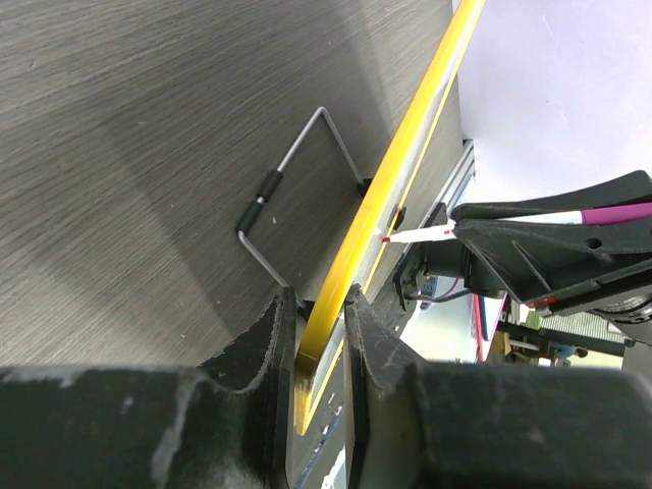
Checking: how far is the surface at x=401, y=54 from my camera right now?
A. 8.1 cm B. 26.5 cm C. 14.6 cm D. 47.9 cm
D. 47.9 cm
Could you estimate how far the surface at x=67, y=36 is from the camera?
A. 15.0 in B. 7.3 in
B. 7.3 in
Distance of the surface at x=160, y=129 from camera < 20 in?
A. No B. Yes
B. Yes
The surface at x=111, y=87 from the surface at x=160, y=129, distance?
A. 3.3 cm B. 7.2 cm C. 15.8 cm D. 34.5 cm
A. 3.3 cm
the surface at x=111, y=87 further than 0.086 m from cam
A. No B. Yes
B. Yes
